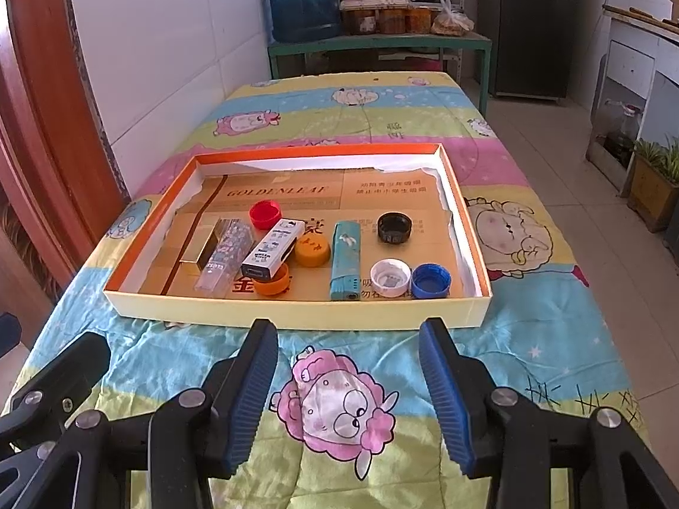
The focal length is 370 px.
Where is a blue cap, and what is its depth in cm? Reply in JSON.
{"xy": [429, 280], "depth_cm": 27.6}
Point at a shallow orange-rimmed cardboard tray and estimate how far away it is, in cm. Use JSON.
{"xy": [369, 315], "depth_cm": 23.7}
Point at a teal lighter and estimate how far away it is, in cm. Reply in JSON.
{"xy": [346, 250], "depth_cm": 29.5}
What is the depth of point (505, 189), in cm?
38.1
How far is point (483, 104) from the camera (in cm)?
132.2
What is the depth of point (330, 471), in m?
0.17
